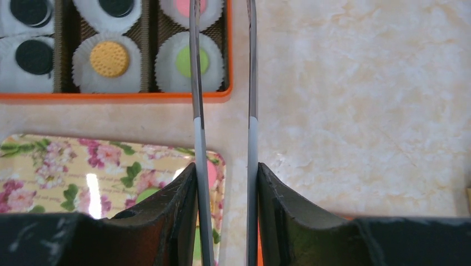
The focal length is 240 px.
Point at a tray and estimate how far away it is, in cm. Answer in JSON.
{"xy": [66, 174], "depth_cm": 32.3}
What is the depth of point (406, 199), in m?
0.357
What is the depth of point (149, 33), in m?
0.298
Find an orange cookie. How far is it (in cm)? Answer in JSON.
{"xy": [108, 55], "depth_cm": 31.8}
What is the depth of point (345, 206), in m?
0.351
